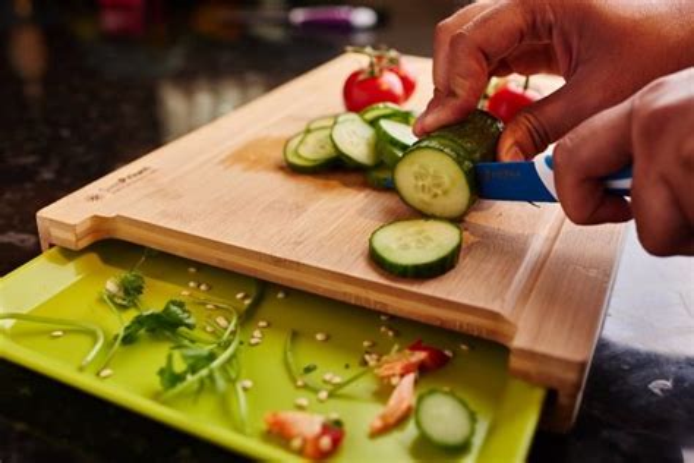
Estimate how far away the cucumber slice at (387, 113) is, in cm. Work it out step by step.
Endpoints: (359, 114), (415, 114)
Physical span ≈ 3.2 cm
Span in the image = 415 − 359 = 56 px
Focal length ≈ 1030 px
Depth = focal length × physical span / span in the image = 1030 × 3.2 / 56 = 58.9 cm
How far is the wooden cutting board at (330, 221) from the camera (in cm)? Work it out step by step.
Endpoints: (36, 213), (580, 404)
Physical span ≈ 27.1 cm
Span in the image = √((580 − 36)² + (404 − 213)²) = 577 px
Depth = focal length × physical span / span in the image = 1030 × 27.1 / 577 = 48.4 cm
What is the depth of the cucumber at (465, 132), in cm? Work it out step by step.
Endpoints: (437, 129), (495, 158)
Physical span ≈ 3.2 cm
Span in the image = √((495 − 437)² + (158 − 129)²) = 65 px
Depth = focal length × physical span / span in the image = 1030 × 3.2 / 65 = 50.7 cm
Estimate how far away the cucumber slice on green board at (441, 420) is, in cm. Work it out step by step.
Endpoints: (414, 419), (475, 419)
Physical span ≈ 2.3 cm
Span in the image = 475 − 414 = 61 px
Depth = focal length × physical span / span in the image = 1030 × 2.3 / 61 = 38.8 cm
